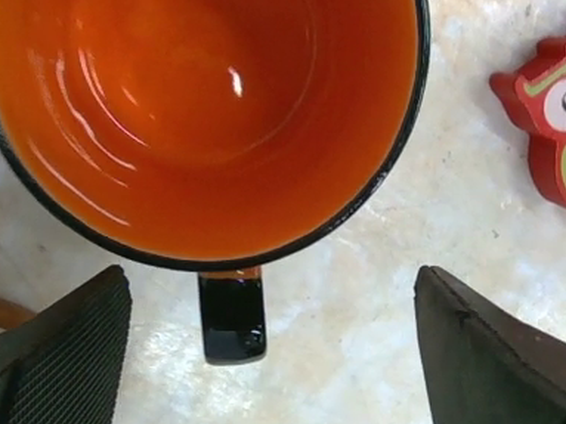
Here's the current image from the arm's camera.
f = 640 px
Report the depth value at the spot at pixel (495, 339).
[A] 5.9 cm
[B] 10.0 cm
B
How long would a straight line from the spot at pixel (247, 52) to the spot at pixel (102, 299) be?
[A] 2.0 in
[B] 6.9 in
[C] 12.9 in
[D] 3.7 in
D
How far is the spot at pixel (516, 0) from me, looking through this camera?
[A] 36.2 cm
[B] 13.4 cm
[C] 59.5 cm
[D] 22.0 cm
D
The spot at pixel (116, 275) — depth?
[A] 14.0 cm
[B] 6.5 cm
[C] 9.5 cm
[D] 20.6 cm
A
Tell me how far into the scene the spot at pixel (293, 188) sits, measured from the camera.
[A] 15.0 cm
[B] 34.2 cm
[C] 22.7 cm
A
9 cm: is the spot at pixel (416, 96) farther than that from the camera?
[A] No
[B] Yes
B
